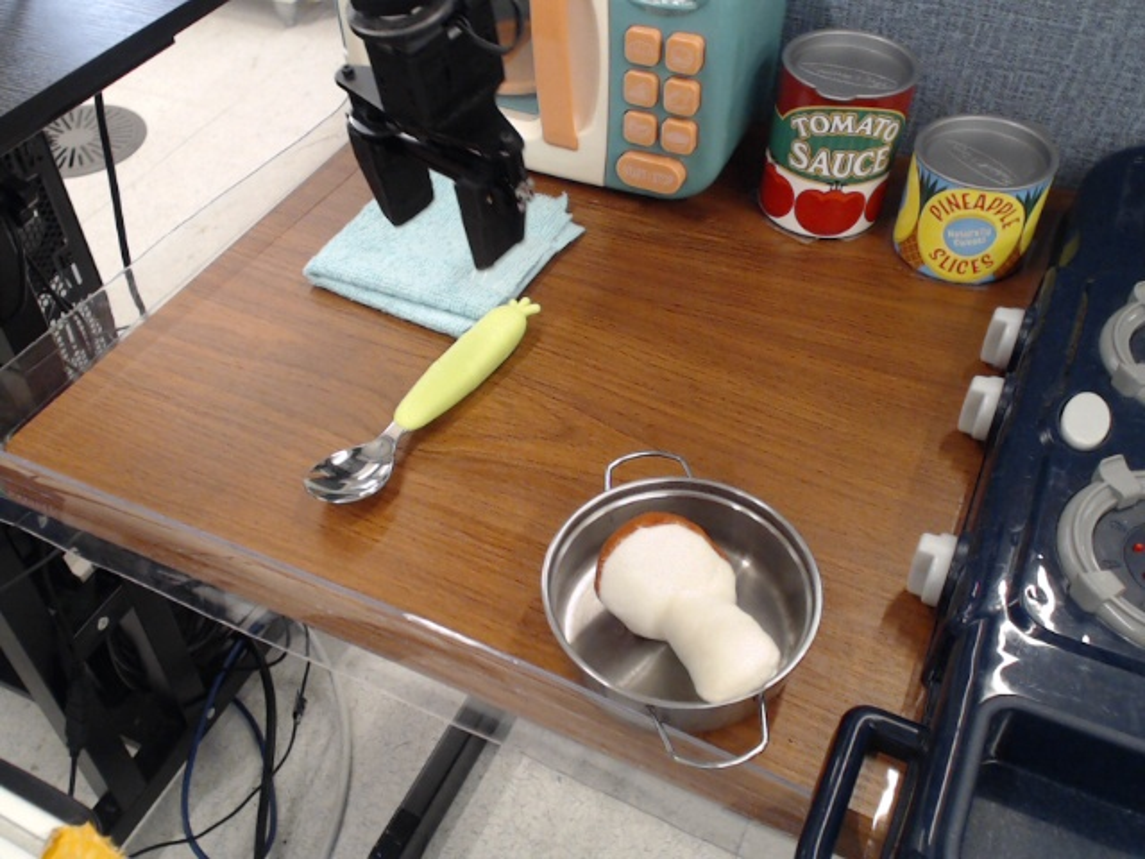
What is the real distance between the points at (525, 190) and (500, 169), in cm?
1.3
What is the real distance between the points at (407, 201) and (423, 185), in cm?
1.1
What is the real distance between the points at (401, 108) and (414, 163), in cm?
5.9
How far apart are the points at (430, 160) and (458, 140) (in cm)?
3.5
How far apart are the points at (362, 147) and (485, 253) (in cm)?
7.2
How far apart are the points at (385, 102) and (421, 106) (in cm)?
2.4
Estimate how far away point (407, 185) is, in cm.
49.6
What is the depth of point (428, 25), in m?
0.40
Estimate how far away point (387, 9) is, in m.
0.40
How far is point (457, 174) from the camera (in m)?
0.45
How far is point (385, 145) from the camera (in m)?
0.47
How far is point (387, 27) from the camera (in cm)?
40.1
